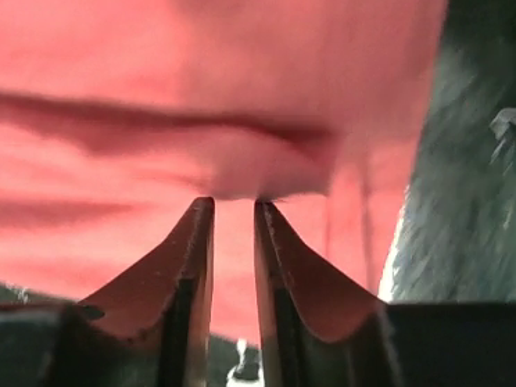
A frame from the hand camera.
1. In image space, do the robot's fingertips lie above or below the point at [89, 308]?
above
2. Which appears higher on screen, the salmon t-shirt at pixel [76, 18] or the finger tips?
the salmon t-shirt at pixel [76, 18]
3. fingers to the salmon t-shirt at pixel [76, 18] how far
6.8 cm
